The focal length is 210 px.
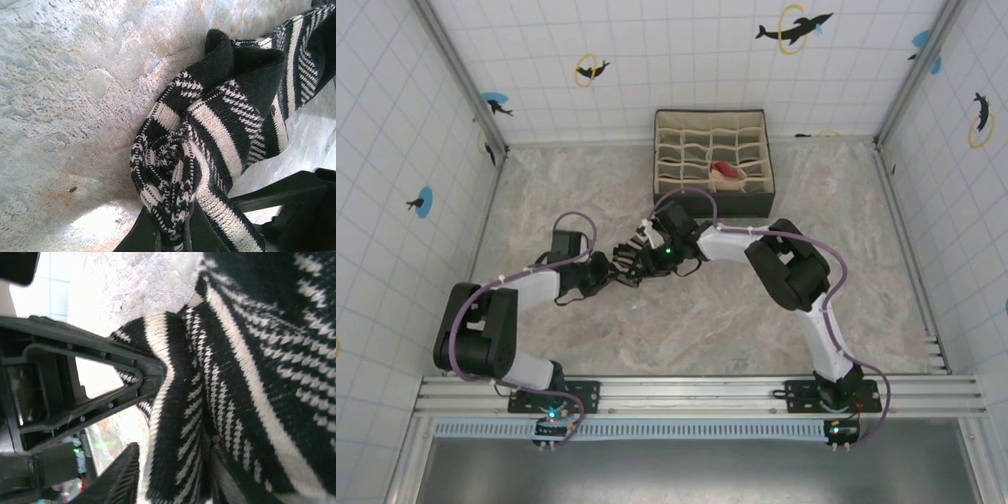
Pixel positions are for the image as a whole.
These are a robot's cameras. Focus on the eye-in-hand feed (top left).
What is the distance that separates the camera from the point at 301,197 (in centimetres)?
12.7

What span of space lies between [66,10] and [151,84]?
4.0cm

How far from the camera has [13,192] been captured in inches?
2.62

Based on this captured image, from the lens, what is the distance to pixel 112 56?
3.02 inches

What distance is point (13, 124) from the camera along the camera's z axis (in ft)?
0.204

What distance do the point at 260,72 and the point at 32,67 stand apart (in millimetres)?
91

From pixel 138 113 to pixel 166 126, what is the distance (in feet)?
0.046

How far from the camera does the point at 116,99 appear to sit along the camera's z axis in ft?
0.268

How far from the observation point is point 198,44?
0.102m

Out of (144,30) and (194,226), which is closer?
(194,226)

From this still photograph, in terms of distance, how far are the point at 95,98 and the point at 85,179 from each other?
0.032 m

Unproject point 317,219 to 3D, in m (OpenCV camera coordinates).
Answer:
(0.099, 0.061, 0.134)

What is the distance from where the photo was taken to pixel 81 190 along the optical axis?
8.1cm

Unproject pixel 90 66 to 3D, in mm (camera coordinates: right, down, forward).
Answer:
(-27, -21, 73)

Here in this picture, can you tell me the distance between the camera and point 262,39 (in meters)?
0.118

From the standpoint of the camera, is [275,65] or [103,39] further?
[275,65]
